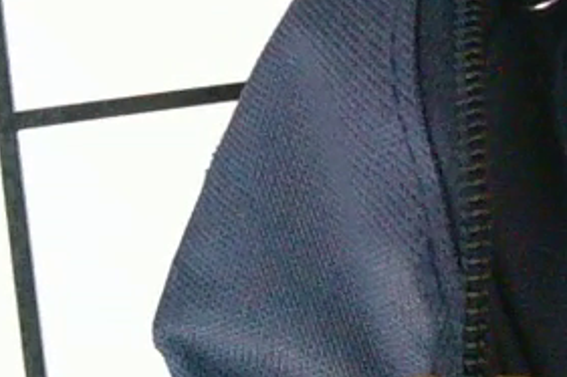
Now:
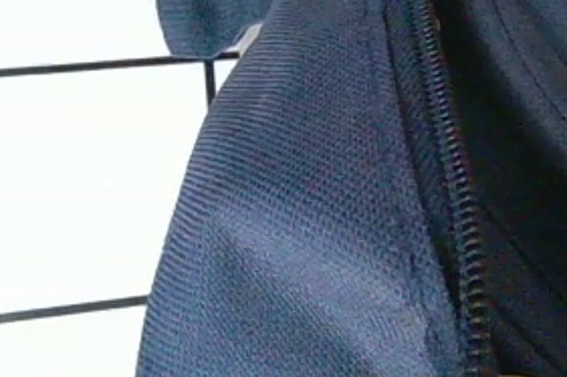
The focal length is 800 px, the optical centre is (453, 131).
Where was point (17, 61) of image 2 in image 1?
[122, 85]
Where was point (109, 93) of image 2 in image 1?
hidden
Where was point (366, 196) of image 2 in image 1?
moved
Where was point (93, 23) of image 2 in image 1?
out of view
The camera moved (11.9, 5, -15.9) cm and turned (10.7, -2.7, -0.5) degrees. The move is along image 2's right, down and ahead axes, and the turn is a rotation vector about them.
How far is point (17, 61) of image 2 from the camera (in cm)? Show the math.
Same point in image 1: (122, 85)
Lens distortion: small
With the camera's turn undone = (122, 85) rotated by (-10.7, 2.7, 0.5) degrees = (163, 232)
Parallax in y = 232 - 61 = 171 px
Pixels from centre = 232 - 131 = 101 px
Depth = (focal length × move down - pixels from centre × move ahead) / parallax = (800 × 5 - 101 × (-15.9)) / 171 = (4000 - (-1605.9)) / 171 = 5605.9 / 171 = 32.8 cm
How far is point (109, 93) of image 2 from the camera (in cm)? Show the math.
Same point in image 1: hidden, so can't triangulate
Estimated depth ≈ 33.0 cm
